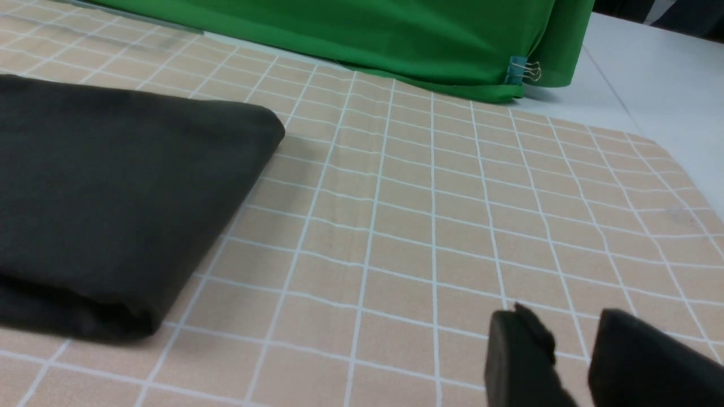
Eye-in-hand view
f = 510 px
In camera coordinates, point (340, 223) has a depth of 37cm.
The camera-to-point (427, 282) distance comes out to 34cm.
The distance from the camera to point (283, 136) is 44cm.
